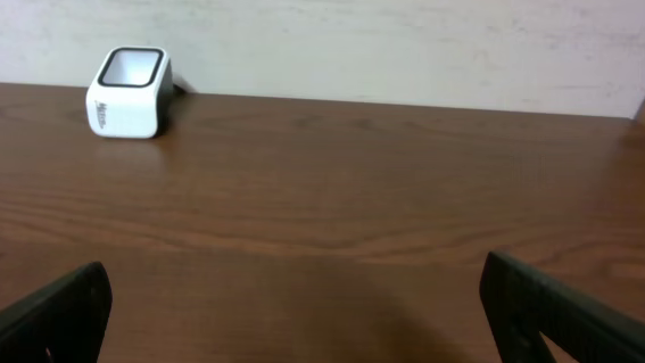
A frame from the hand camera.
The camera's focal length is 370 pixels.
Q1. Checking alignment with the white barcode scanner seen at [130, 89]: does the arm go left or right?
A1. left

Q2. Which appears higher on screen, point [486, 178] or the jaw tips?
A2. point [486, 178]

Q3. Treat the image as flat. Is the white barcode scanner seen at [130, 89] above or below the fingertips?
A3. above

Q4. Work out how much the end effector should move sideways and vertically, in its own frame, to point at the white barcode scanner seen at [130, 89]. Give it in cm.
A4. left by 19.9, then down by 4.2

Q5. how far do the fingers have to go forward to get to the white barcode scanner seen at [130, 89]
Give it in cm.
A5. 37.7

